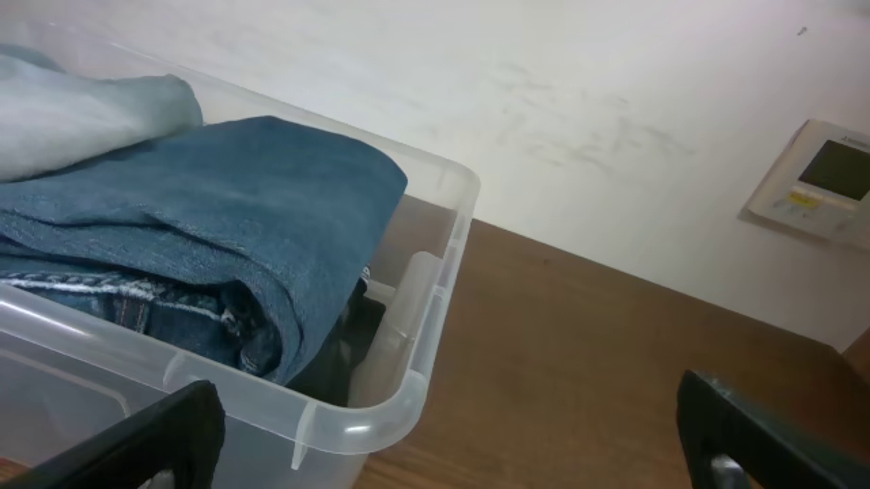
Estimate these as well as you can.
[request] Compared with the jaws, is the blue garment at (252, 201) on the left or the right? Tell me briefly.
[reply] I'm going with left.
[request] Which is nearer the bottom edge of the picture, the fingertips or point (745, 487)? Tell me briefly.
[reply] Point (745, 487) is closer to the bottom edge than the fingertips.
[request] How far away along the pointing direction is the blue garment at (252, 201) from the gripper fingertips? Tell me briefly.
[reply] Around 5.4 inches forward.
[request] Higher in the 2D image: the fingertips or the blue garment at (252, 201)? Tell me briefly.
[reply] The blue garment at (252, 201) is higher in the 2D image.
